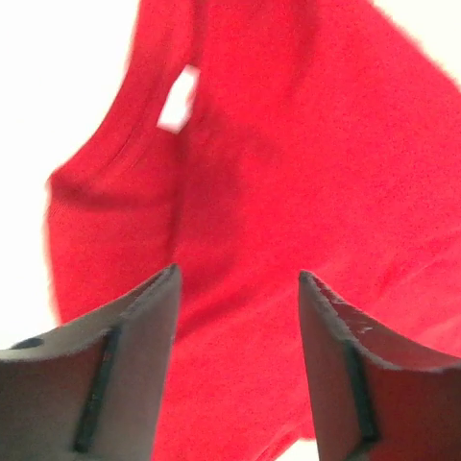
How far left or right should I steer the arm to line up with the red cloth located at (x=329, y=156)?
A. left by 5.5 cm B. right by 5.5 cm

B

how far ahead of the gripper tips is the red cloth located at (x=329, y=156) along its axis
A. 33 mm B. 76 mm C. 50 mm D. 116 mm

D

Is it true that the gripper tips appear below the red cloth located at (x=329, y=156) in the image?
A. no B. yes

B

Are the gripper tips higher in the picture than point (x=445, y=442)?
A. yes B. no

A

